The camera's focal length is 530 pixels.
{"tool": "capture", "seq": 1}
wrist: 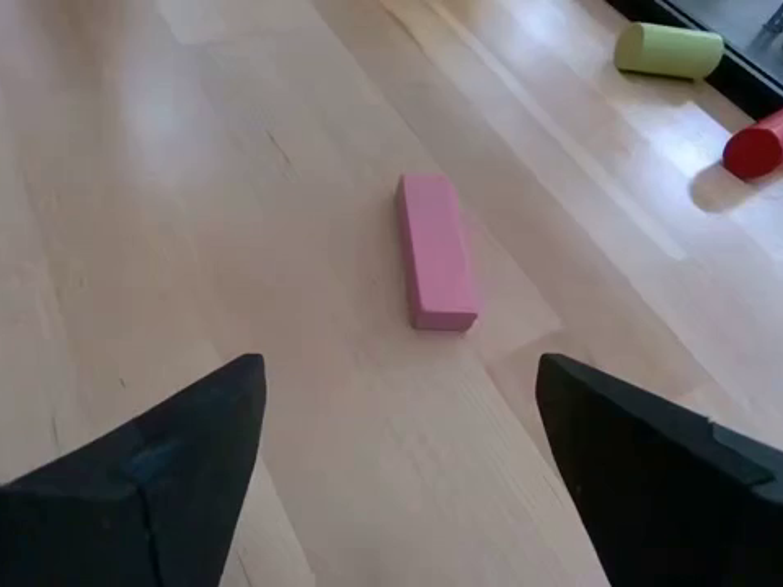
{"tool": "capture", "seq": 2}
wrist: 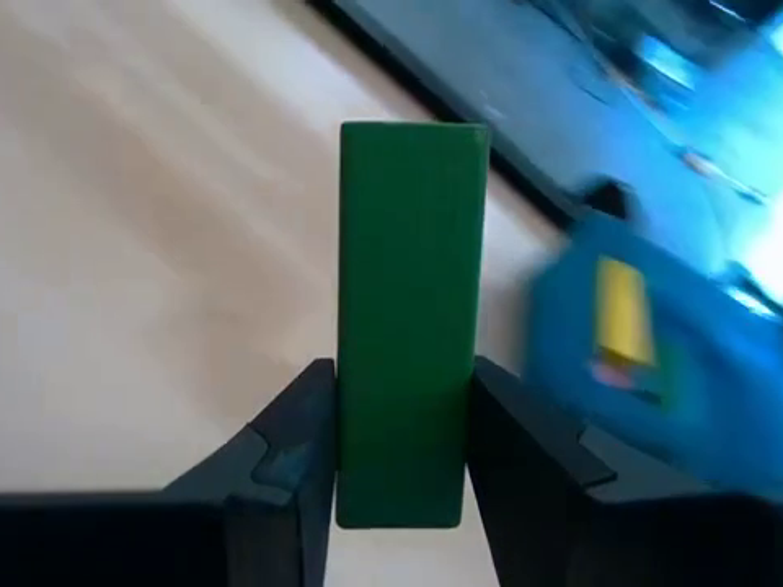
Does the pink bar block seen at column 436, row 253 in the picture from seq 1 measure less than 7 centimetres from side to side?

yes

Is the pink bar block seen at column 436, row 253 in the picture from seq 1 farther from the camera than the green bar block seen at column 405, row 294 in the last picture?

yes

